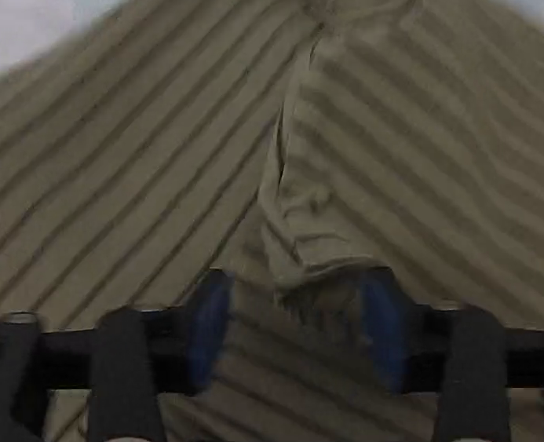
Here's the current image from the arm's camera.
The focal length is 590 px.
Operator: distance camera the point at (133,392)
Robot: 7.6 cm
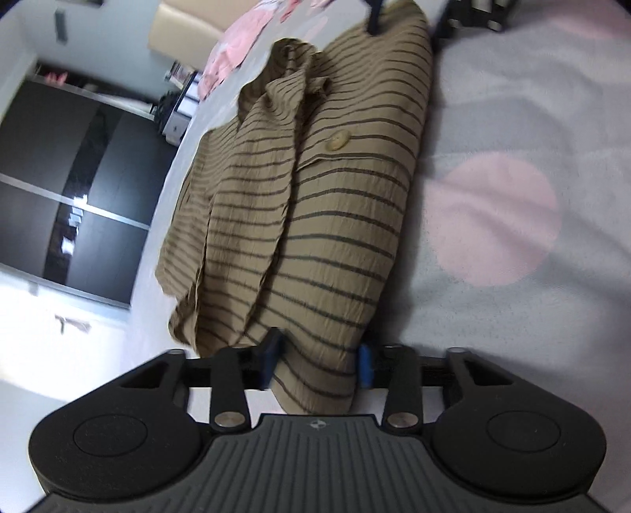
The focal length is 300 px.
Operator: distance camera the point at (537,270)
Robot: 9.1 cm
